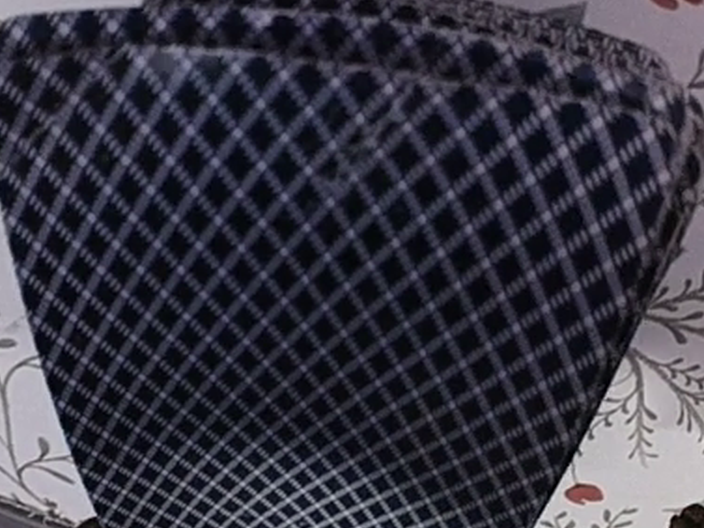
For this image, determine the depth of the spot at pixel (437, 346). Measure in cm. 6
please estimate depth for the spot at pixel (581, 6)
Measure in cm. 7
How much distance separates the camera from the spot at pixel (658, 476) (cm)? 12
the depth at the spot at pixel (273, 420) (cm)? 7
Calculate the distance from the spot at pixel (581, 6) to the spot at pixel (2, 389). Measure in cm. 13
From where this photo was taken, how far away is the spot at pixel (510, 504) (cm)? 7
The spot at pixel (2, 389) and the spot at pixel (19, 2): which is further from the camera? spot at pixel (2, 389)
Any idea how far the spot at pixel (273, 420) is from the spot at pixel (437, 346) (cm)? 2
